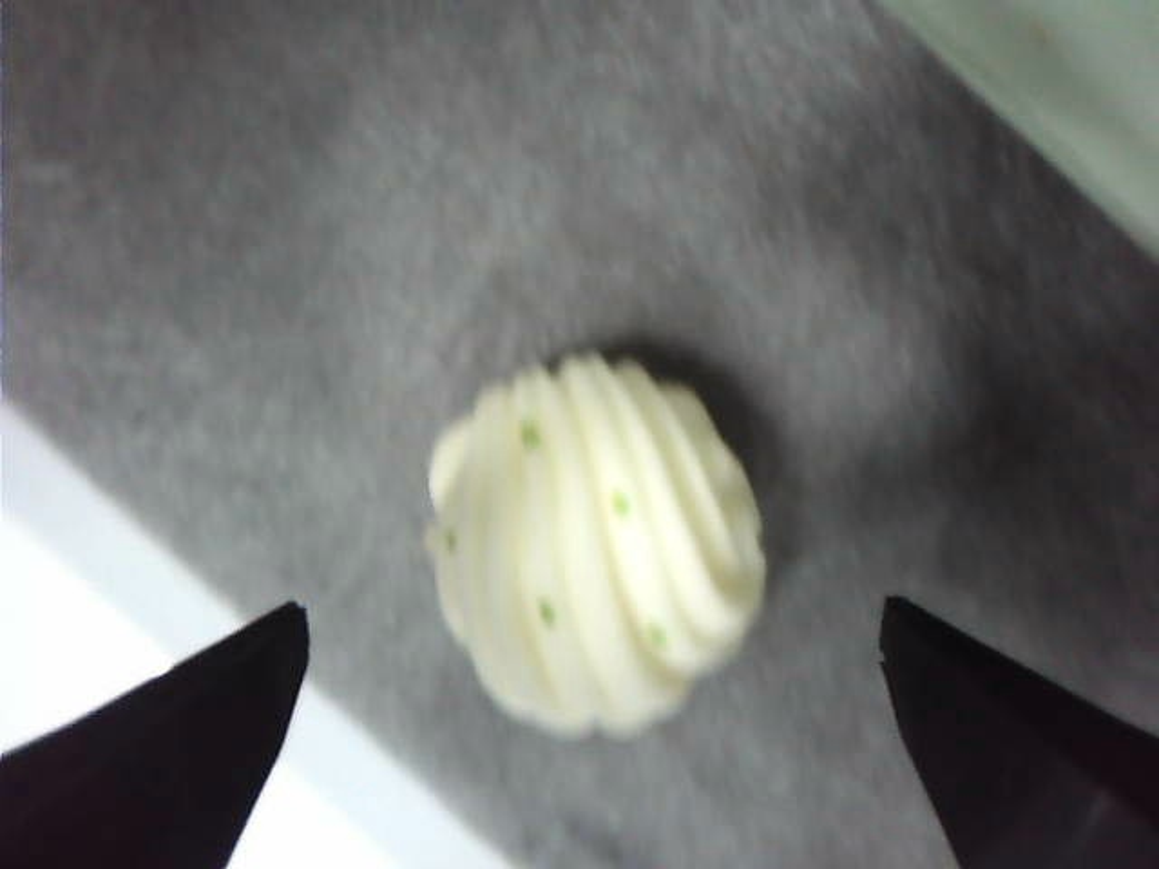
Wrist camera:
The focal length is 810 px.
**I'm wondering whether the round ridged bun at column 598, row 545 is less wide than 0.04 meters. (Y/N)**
N

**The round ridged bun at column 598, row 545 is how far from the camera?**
About 11.8 centimeters from the camera.

